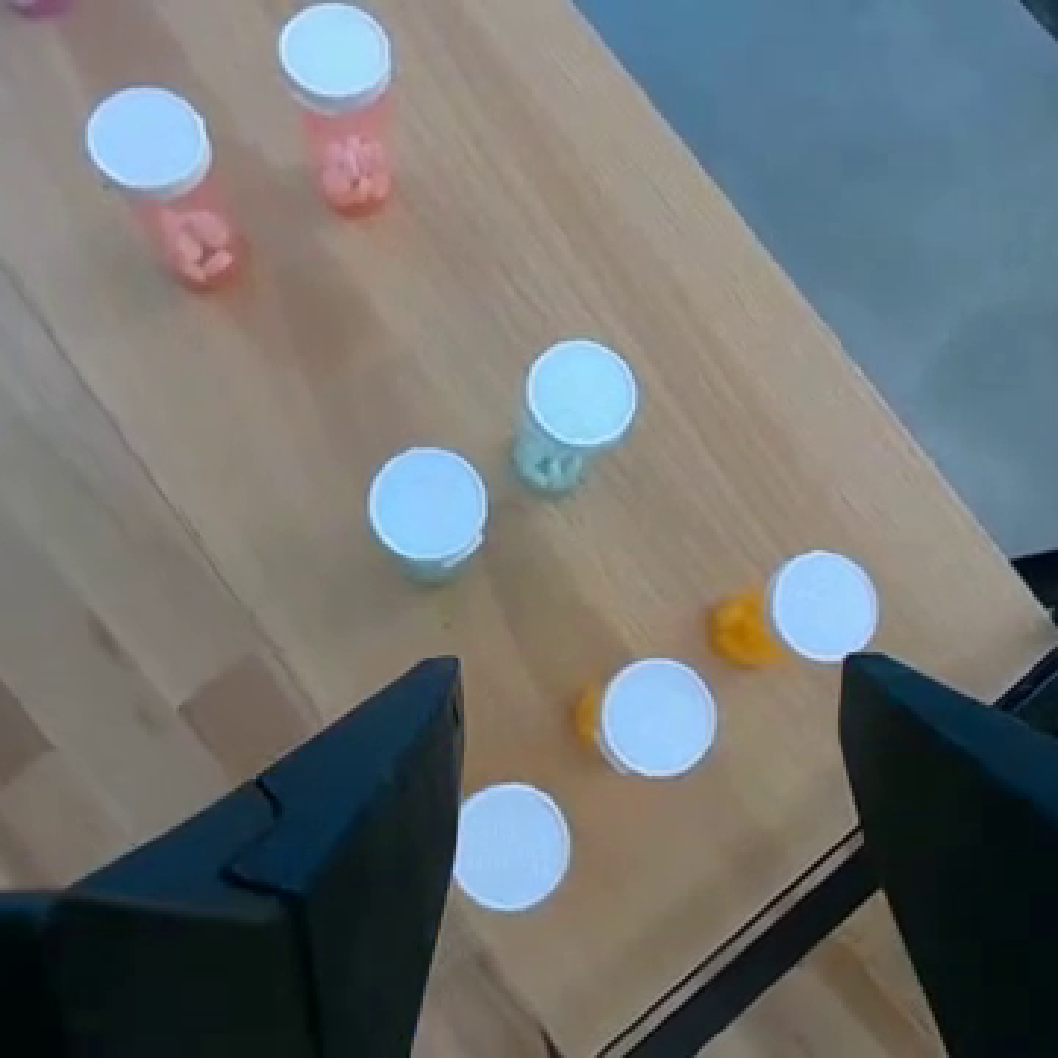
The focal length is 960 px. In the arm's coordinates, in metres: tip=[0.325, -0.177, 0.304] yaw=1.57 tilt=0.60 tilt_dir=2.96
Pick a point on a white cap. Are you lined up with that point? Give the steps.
White cap: at (515, 836)
Going straight down, the gripper lands at: (543, 728)
Offset right in the image ≈ -0.011 m
Offset up in the image ≈ -0.024 m
Image right, in the arm's axes = (cos(yaw), sin(yaw)) = (cos(1.57), sin(1.57)) = (0.001, 1.000)
Image up, in the arm's axes = (-sin(yaw), cos(yaw)) = (-1.000, 0.001)
Move = offset right × image right + offset up × image up = -0.011 × (0.001, 1.000) + (-0.024) × (-1.000, 0.001) = (0.024, -0.011) m
Target = tip + move = (0.325, -0.177) + (0.024, -0.011) = (0.349, -0.188) m
Distance to move = √(0.024² + (-0.011)²) = 0.026 m
Lined up (within 0.02 m)? 0.026 ≥ 0.02, so no
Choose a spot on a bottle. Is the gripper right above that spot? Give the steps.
Bottle: at (151, 148)
Going straight down, the gripper lands at: (543, 728)
Offset right in the image ≈ -0.098 m
Offset up in the image ≈ 0.129 m
Image right, in the arm's axes = (cos(yaw), sin(yaw)) = (cos(1.57), sin(1.57)) = (0.001, 1.000)
Image up, in the arm's axes = (-sin(yaw), cos(yaw)) = (-1.000, 0.001)
Move = offset right × image right + offset up × image up = -0.098 × (0.001, 1.000) + 0.129 × (-1.000, 0.001) = (-0.129, -0.098) m
Target = tip + move = (0.325, -0.177) + (-0.129, -0.098) = (0.196, -0.275) m
Distance to move = √((-0.129)² + (-0.098)²) = 0.162 m
Lined up (within 0.02 m)? 0.162 ≥ 0.02, so no
